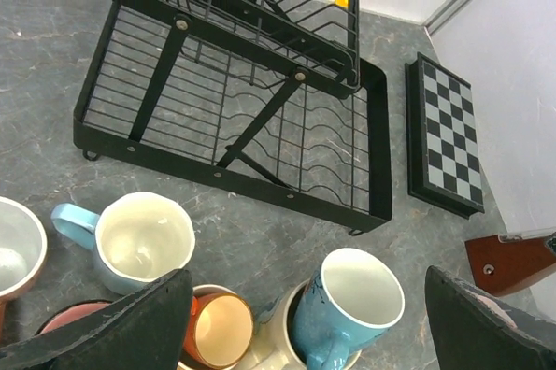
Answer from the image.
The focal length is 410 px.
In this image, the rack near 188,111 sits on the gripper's left.
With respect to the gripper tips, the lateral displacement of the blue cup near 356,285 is 0.04 metres to the right.
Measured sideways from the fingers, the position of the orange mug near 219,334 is 0.08 metres to the left.
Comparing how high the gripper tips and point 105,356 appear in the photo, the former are higher.
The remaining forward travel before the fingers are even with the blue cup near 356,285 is 0.12 metres.
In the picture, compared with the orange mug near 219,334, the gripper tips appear higher.
